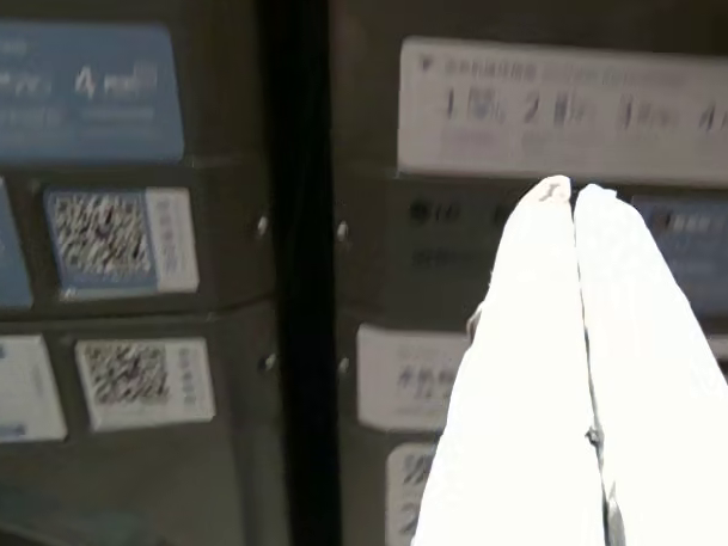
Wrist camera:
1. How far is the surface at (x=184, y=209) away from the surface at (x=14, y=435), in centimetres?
The vector from the surface at (x=184, y=209) to the surface at (x=14, y=435) has a length of 27.5 cm.
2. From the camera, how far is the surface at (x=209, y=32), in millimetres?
Seen from the camera, the surface at (x=209, y=32) lies at a depth of 558 mm.
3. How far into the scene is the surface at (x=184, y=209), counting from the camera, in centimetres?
From the viewpoint of this photo, the surface at (x=184, y=209) is 62.4 cm away.
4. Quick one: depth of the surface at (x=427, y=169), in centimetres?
From the lens, the surface at (x=427, y=169) is about 58.6 cm away.
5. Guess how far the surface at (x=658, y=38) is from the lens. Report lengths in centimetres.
From the viewpoint of this photo, the surface at (x=658, y=38) is 51.8 cm away.
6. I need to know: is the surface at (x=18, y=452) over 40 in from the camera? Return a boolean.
false
